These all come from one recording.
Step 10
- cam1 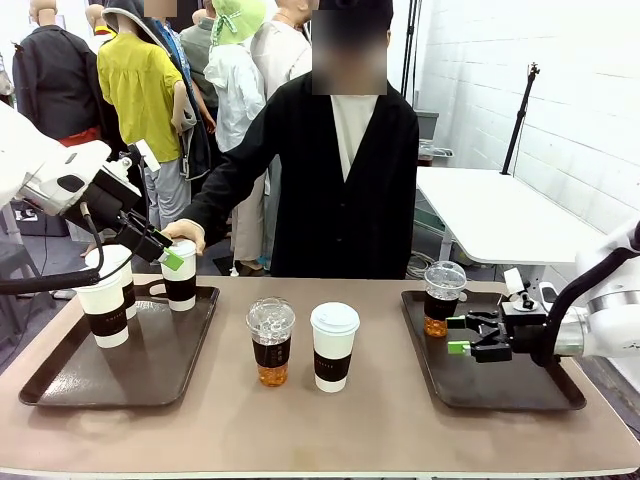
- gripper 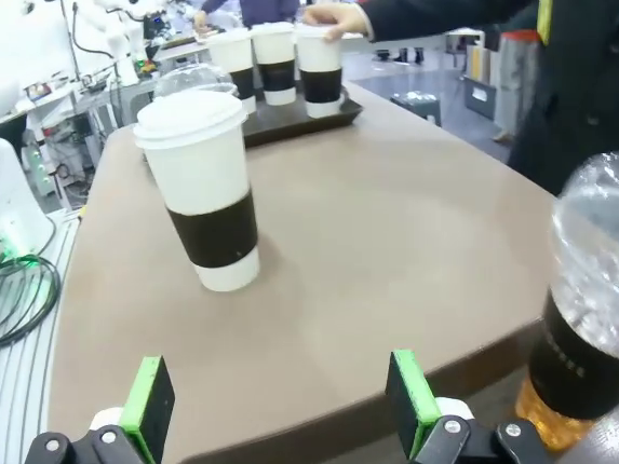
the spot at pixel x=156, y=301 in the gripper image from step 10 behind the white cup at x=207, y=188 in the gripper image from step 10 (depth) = 6 centimetres
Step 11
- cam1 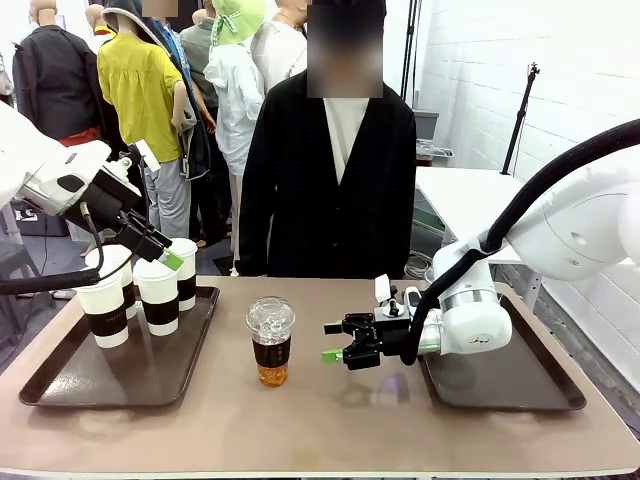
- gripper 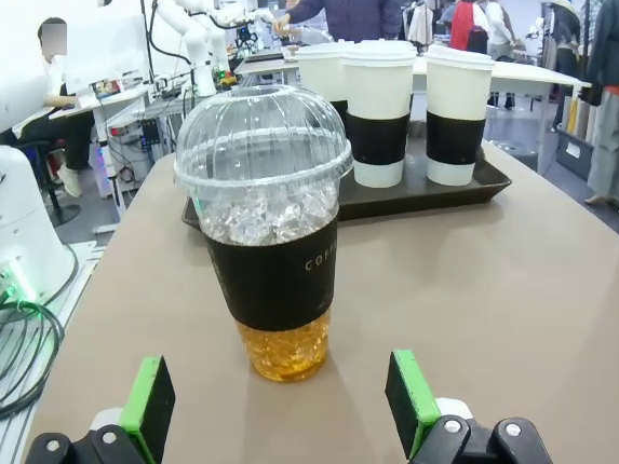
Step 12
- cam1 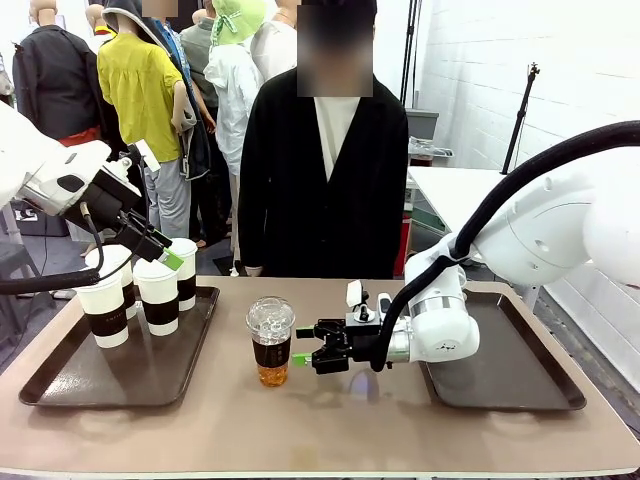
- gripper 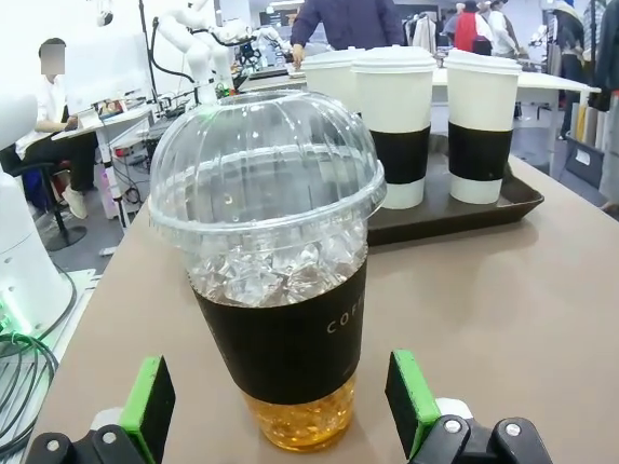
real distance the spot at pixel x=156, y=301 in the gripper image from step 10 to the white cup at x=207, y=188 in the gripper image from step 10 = 14 centimetres
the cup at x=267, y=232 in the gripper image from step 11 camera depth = 18 centimetres
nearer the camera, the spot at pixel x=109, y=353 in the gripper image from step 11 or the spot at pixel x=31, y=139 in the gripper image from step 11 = the spot at pixel x=109, y=353 in the gripper image from step 11
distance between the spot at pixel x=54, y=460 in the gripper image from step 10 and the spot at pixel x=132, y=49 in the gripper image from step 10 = 270 centimetres
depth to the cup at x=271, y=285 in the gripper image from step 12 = 13 centimetres
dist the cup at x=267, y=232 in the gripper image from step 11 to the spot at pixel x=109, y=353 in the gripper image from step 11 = 19 centimetres
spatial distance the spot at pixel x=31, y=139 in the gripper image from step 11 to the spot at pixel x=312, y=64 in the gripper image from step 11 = 262 centimetres
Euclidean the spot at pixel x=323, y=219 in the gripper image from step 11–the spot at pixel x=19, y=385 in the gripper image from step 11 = 50 centimetres
